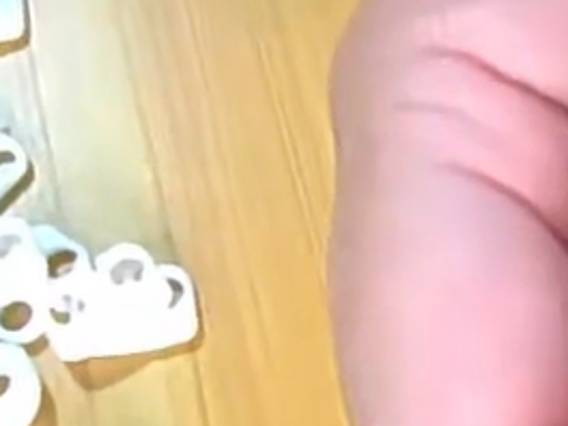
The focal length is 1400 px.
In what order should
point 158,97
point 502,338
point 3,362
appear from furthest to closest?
point 158,97 → point 3,362 → point 502,338

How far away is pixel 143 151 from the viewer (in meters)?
0.217

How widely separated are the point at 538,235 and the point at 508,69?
1.5cm

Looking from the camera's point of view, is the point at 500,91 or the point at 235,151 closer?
the point at 500,91

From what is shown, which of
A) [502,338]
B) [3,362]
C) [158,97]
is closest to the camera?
[502,338]

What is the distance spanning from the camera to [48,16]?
228 millimetres

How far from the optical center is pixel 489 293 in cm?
11.0

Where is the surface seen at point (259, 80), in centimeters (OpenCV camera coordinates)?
(-0.4, -2.1, 22.1)

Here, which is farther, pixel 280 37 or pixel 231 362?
pixel 280 37

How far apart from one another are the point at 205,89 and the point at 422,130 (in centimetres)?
10.9

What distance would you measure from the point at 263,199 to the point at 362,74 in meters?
0.090

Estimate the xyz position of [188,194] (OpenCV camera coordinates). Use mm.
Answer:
(-15, -3, 213)

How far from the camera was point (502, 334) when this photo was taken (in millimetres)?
109

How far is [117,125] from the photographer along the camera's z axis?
0.720 feet

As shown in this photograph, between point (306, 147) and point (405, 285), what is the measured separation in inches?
4.15

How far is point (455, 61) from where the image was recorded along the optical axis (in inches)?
4.66

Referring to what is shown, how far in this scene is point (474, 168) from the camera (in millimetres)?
115

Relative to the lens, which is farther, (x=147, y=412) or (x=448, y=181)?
(x=147, y=412)

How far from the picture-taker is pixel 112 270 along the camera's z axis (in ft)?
0.671

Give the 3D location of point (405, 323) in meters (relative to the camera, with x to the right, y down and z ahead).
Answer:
(0.010, 0.009, 0.111)

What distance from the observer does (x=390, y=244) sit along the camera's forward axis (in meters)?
0.113
